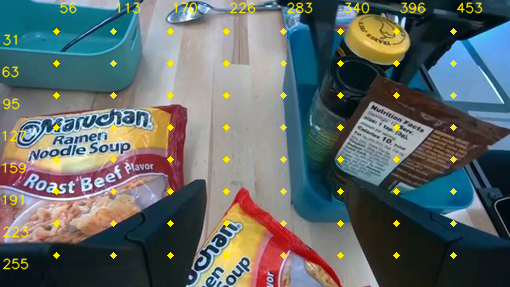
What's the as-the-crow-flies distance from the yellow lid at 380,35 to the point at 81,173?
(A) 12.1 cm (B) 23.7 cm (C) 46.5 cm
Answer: (B)
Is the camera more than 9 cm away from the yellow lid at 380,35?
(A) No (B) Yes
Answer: (B)
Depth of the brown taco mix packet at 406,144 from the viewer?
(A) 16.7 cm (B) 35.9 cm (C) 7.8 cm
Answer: (A)
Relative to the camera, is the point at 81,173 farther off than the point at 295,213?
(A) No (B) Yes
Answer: (A)
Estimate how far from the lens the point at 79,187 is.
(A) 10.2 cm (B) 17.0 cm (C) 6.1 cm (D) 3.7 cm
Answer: (B)
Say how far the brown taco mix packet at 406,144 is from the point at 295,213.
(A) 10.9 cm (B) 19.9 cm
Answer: (A)
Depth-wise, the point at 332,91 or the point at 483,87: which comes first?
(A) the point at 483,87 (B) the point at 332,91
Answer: (B)
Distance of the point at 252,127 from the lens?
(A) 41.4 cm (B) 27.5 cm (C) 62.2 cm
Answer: (B)
